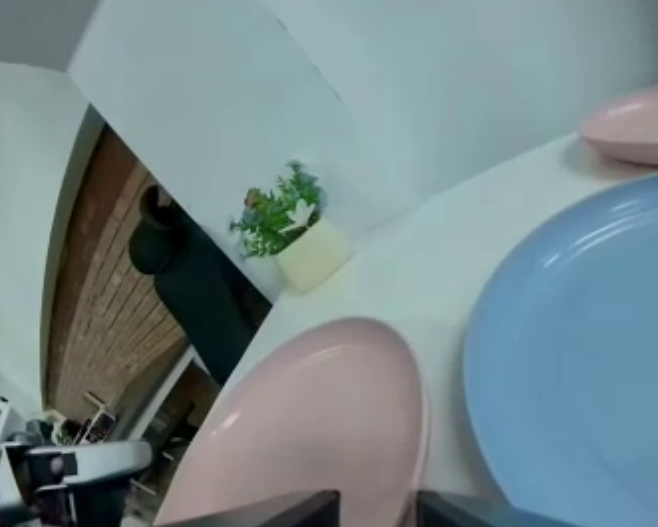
Measure the spot at pixel (130,142) to the potted plant at (285,229), straight line.

18.2 in.

Calculate the distance from the spot at pixel (603,217) to the spot at pixel (150,179).

43.0 in.

The potted plant at (285,229) or the spot at pixel (213,166): which one is nearer the camera?

The potted plant at (285,229).

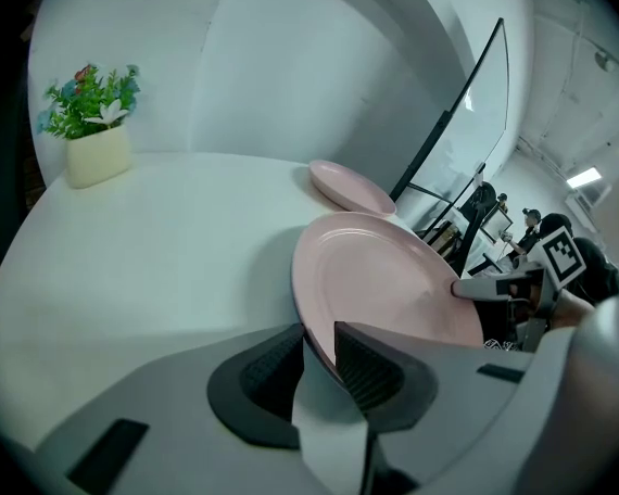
Measure the plate at (393,282) to the spot at pixel (440,183), straight line.

38.4 in.

Calculate the distance from the spot at pixel (358,252) to the spot at pixel (339,262).

1.5 in.

The spot at pixel (332,91) or the spot at pixel (358,252): which one is nearer the camera?

The spot at pixel (358,252).

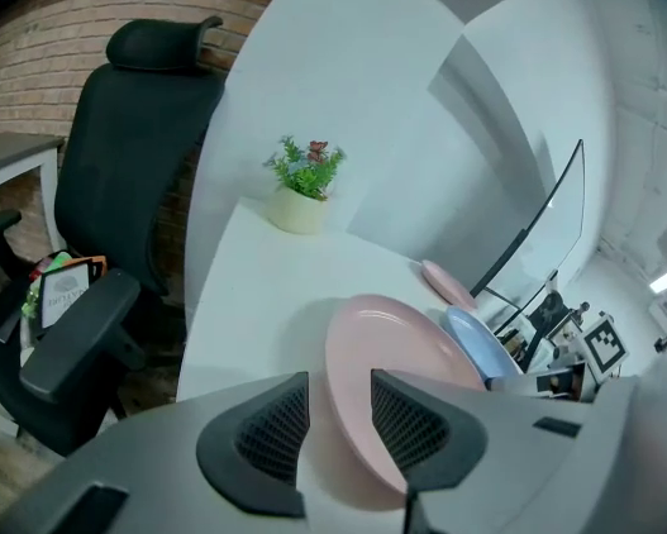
Measure the spot at pixel (289,208) to the large pink plate at (395,338), straight line.

11.6 in.

Calculate the distance from the potted plant at (303,191) to the blue plate at (477,343).

20.6 in.

The large pink plate at (395,338) or the blue plate at (477,343): which one is nearer the camera?

The large pink plate.

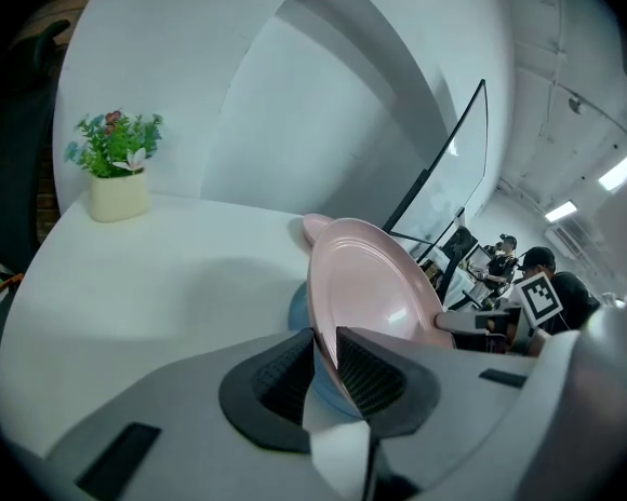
Measure the spot at pixel (416,199) to the spot at pixel (341,148), straight line.

16.5 in.

Calculate the distance from the spot at pixel (413,212) to the spot at pixel (215,326).

34.4 in.

The spot at pixel (215,326) or the spot at pixel (416,199): which one is nearer the camera?

The spot at pixel (215,326).

